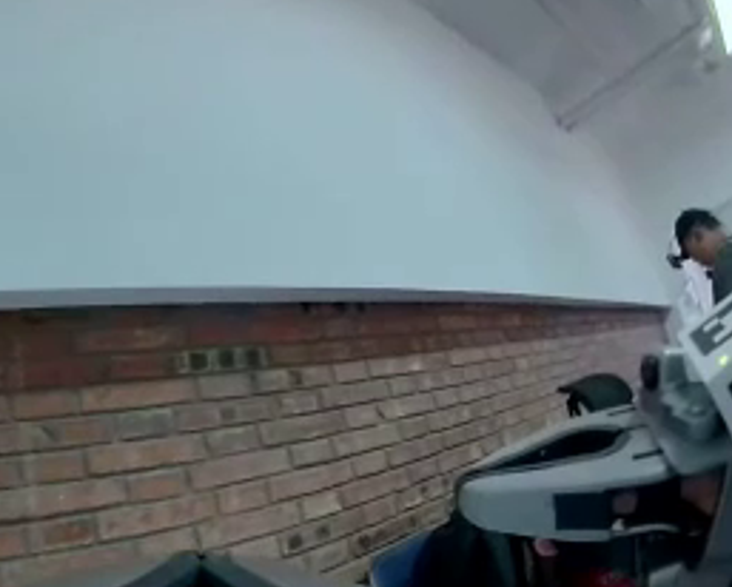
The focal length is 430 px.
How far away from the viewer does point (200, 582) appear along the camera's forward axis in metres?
0.086

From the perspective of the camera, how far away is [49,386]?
59.6 centimetres

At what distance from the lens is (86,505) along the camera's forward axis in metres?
0.566

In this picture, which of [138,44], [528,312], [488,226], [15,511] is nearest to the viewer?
[15,511]

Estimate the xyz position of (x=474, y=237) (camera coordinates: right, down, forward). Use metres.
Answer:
(0.360, -0.184, 1.526)

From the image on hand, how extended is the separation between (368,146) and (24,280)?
103.1cm

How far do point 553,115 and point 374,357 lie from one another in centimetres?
306.2

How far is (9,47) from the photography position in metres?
0.629

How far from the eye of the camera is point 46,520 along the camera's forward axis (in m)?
0.508

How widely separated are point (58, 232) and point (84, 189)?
0.104 meters

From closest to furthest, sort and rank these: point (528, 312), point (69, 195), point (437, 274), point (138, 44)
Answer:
point (69, 195) < point (138, 44) < point (437, 274) < point (528, 312)

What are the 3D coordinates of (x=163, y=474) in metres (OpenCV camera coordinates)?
(-0.355, 0.338, 0.686)

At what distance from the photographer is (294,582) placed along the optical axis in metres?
0.085

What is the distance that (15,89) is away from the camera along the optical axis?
1.994ft

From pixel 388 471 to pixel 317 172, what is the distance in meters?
0.771

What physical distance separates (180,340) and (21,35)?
2.509 feet

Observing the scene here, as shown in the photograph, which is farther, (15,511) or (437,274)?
(437,274)

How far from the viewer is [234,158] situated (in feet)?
3.006

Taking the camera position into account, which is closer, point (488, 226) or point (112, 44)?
point (112, 44)

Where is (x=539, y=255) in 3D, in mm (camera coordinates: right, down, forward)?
(729, -165, 1915)

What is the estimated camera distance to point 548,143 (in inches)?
112.11

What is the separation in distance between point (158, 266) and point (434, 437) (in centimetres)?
91.0

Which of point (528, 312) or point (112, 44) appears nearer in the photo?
point (112, 44)
